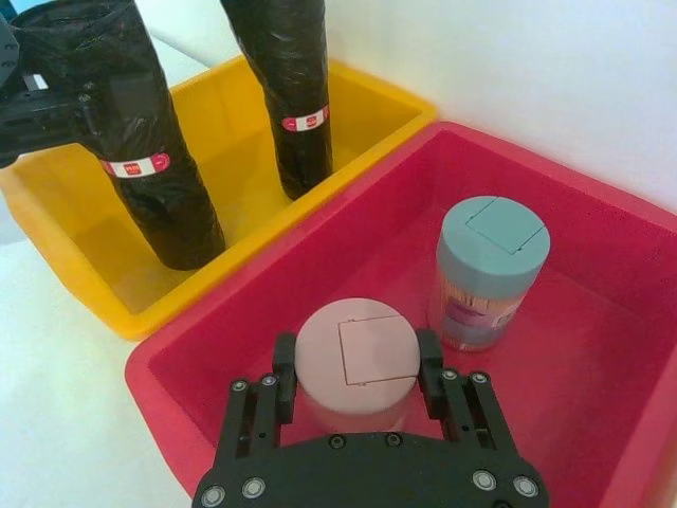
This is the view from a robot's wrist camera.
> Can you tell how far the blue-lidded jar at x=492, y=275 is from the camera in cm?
18.1cm
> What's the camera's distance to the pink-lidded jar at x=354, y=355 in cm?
15.7cm
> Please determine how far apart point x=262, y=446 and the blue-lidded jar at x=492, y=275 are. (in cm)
11.8cm
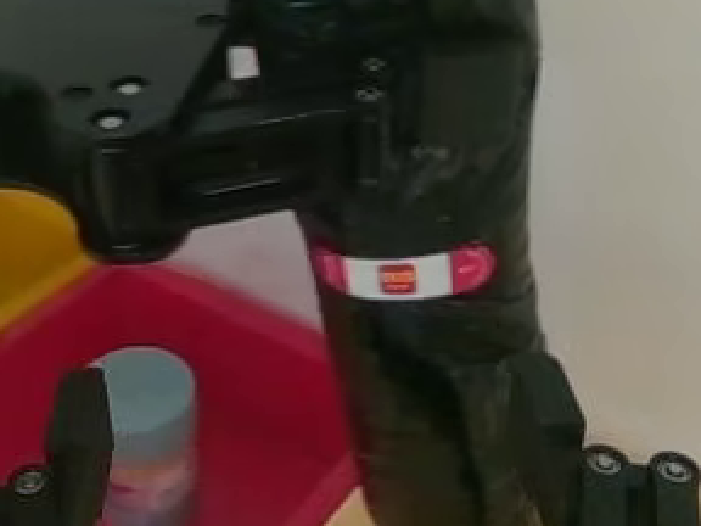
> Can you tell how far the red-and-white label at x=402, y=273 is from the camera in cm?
17.8cm
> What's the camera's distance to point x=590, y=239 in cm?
35.9cm
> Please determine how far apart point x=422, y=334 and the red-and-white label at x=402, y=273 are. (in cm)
1.5cm
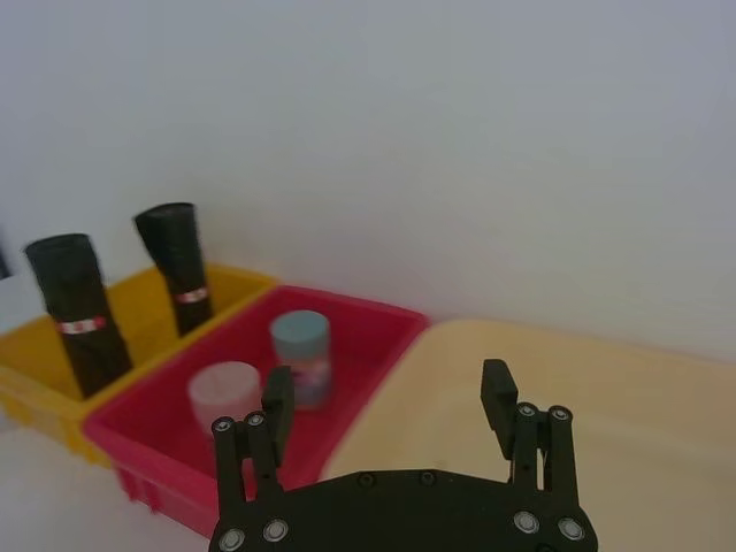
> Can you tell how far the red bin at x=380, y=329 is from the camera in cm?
44.8cm
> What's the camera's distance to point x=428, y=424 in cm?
38.4cm
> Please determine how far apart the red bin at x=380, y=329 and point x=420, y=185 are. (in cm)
14.6cm
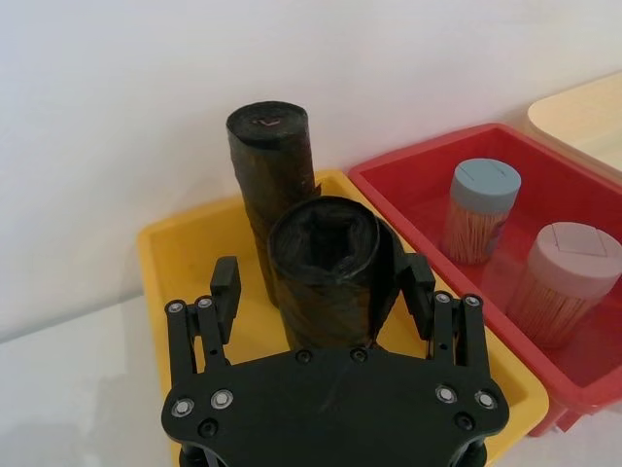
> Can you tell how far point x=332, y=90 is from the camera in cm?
30.2cm
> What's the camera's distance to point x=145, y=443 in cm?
24.8cm
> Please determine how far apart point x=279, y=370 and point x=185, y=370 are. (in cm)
3.5cm
